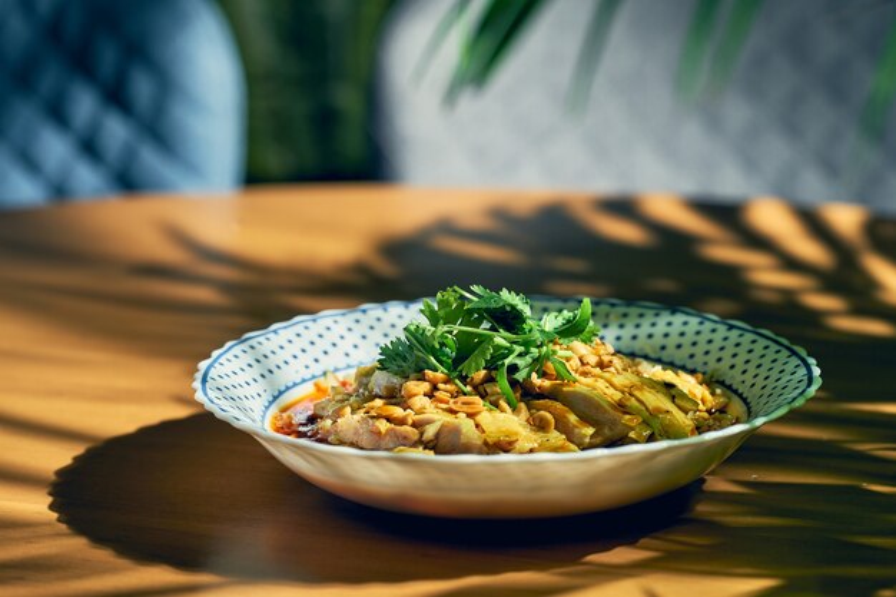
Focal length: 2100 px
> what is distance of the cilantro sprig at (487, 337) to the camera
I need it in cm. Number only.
72.4
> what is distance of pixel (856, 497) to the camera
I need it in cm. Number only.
74.7
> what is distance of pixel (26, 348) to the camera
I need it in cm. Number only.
94.0
